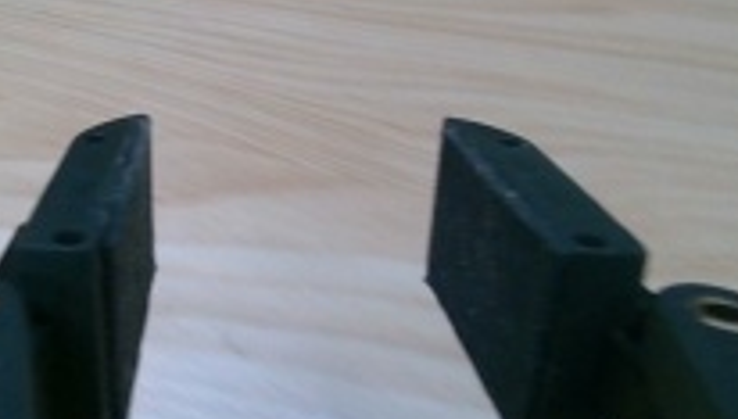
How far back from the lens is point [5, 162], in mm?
Around 190 millimetres.
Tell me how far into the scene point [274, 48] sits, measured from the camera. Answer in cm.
Around 23 centimetres.
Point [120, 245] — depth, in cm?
Around 8 centimetres.
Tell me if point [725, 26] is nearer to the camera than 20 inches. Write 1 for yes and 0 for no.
1
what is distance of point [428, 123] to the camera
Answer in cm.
Around 21 centimetres.
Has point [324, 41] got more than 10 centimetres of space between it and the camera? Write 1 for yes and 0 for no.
1
